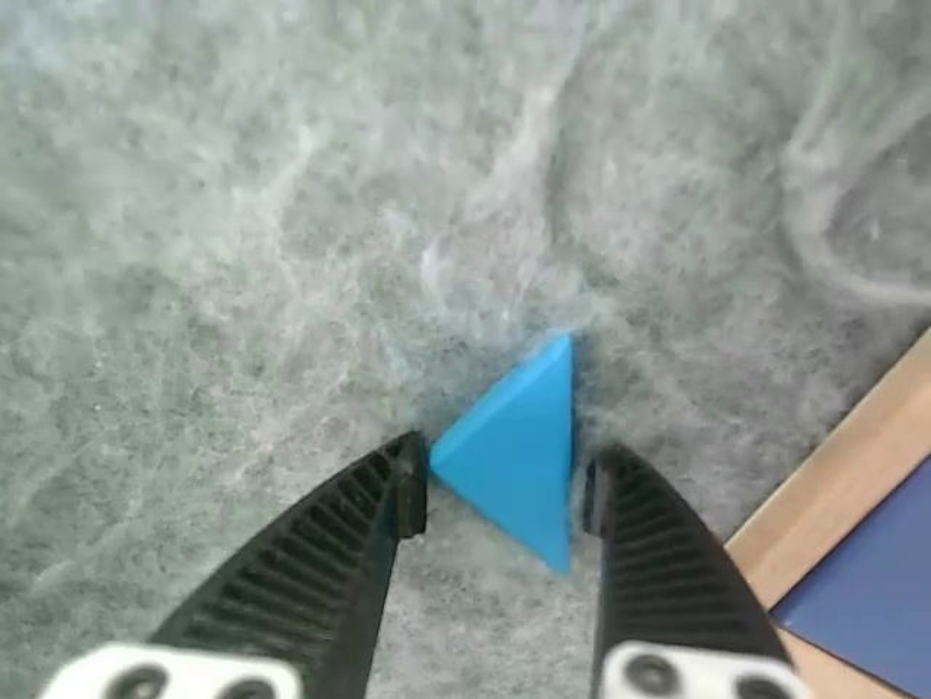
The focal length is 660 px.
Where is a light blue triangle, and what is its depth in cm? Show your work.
Position in the image: (517, 439)
Edge pixels: (433, 447), (574, 453)
Apparent size = sqrt((574 - 433)**2 + (453 - 447)**2) = 141 px
Actual size ~ 2.5 cm
Distance = focal length * actual size / apparent size = 660 * 2.5 / 141 = 11.7 cm
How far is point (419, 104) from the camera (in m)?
0.101
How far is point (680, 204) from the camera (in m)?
0.105
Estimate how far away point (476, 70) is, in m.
0.100
